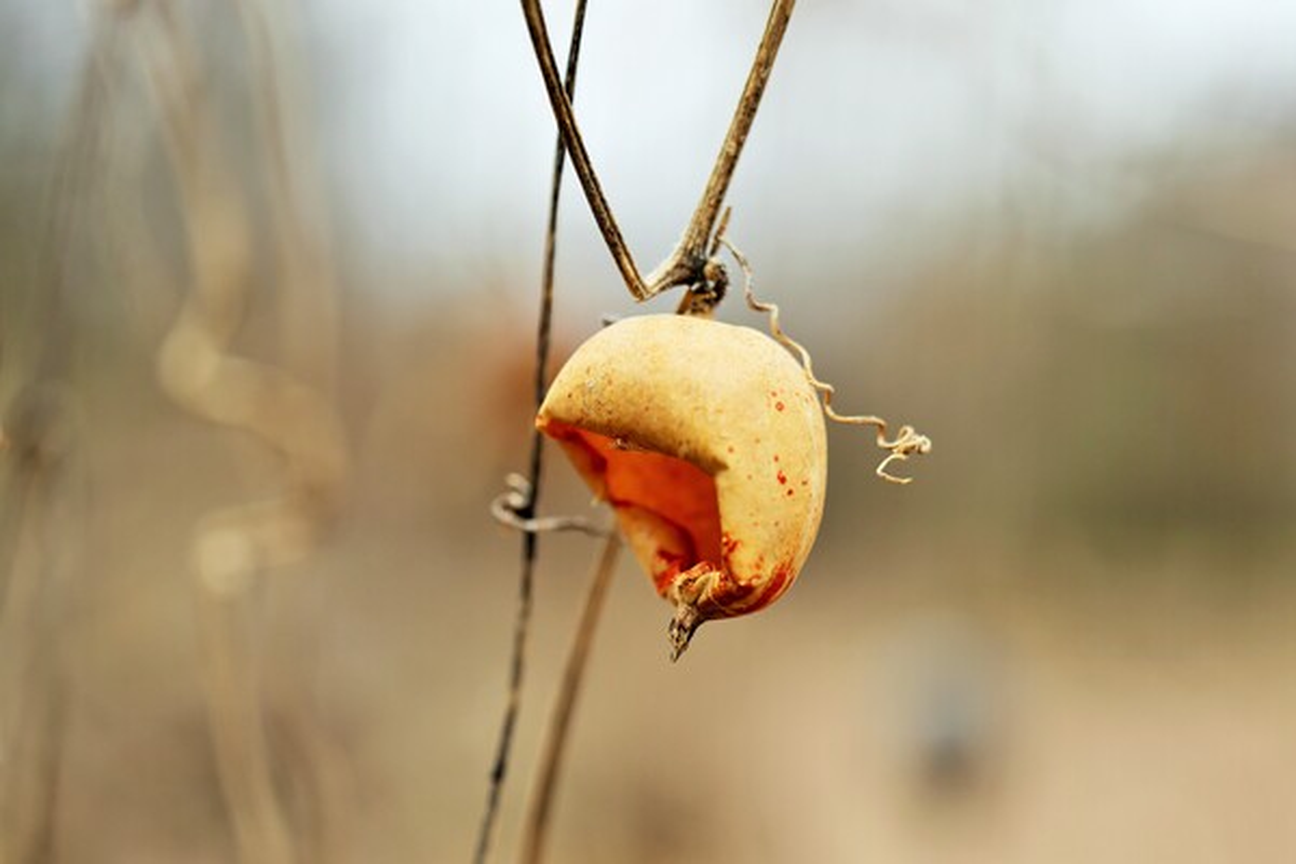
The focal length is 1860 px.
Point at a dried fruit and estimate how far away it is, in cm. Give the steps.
Position in the image: (696, 459)
Edges: (623, 320), (778, 597)
Size in the image = sqrt((778 - 623)^2 + (597 - 320)^2) = 317 px
Physical size: about 4.4 cm
Depth = focal length * physical size / size in the image = 1860 * 4.4 / 317 = 25.8 cm
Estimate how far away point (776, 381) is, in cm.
25.8
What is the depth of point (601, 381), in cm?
26.0
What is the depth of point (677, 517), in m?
0.286
